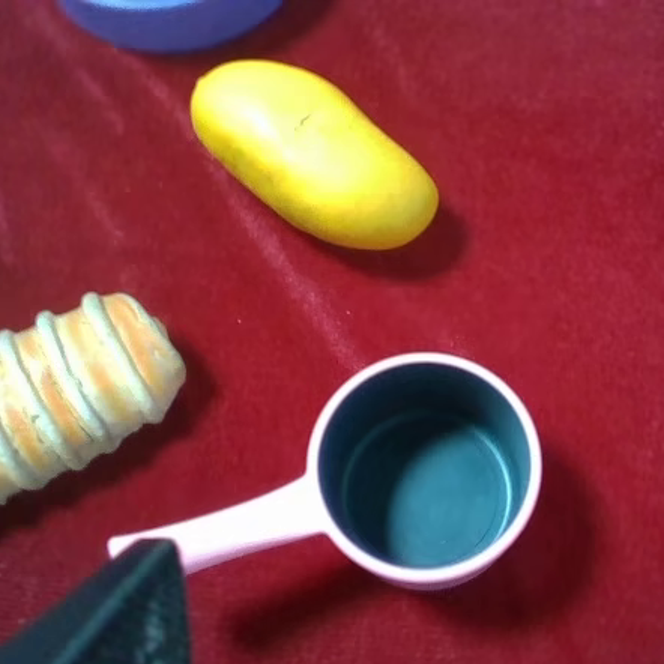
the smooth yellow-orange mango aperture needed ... 59 mm
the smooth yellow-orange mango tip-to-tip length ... 115 mm
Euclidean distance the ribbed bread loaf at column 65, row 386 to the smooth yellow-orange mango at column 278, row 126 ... 139 mm
